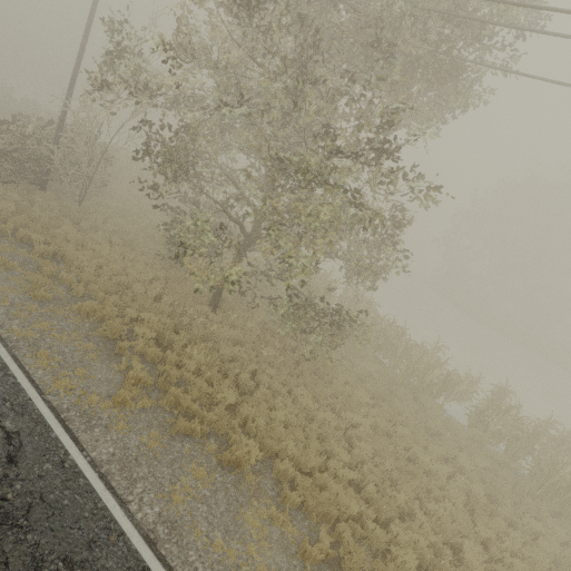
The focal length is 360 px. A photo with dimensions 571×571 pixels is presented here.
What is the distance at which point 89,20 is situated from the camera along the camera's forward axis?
14.5 meters

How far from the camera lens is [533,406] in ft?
73.8

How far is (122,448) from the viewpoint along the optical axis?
733 cm

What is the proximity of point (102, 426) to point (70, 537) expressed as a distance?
2323mm

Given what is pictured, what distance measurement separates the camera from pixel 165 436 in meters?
7.97

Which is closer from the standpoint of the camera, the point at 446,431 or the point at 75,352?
the point at 75,352

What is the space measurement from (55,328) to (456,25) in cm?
1268

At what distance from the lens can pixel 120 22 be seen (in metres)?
9.49

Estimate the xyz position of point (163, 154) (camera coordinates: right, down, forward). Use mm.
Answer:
(-3241, -3467, 8971)

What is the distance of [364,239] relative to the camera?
11.8 m

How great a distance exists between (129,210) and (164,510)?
17.7 m

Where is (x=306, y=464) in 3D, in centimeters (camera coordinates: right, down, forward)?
(48, 445, 923)

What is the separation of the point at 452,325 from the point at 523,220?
17.6m

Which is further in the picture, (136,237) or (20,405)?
(136,237)

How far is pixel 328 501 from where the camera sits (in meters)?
8.22

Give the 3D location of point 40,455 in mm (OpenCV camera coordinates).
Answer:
(-4416, 3050, 6237)

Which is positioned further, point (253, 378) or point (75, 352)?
point (253, 378)

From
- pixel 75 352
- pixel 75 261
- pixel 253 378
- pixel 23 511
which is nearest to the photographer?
pixel 23 511

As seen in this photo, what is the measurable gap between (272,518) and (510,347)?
102ft

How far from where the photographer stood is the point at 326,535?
7.42 m

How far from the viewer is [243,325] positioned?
13.9m

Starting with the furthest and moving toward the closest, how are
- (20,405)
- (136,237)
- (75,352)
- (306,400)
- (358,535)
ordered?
(136,237)
(306,400)
(75,352)
(358,535)
(20,405)
